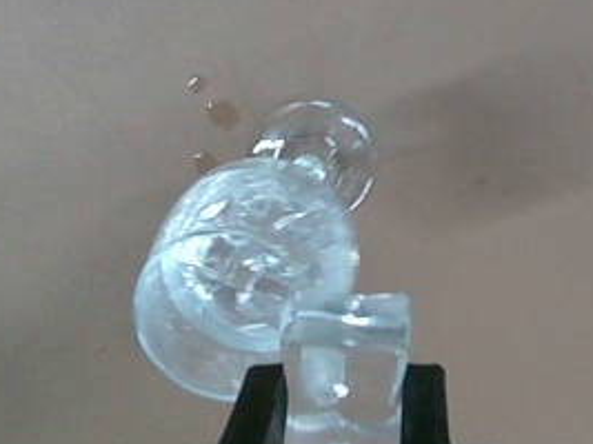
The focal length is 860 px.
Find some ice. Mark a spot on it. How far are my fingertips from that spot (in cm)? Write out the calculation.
Where the fingertips would meet: at (343, 411), depth ≈ 16.4 cm
Ice: at (343, 345), depth ≈ 15.7 cm
Forward = object depth − fingertip depth = 15.7 − 16.4 = -0.7 cm
Right of the fingertips ≈ 0.0 cm
Down from the fingertips ≈ -1.5 cm
Total distance = √(forward² + right² + down²) = √((-0.7)² + 0.0² + (-1.5)²) = 1.7 cm
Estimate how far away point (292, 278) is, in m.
0.326
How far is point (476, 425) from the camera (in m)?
0.516
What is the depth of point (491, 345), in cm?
50.4
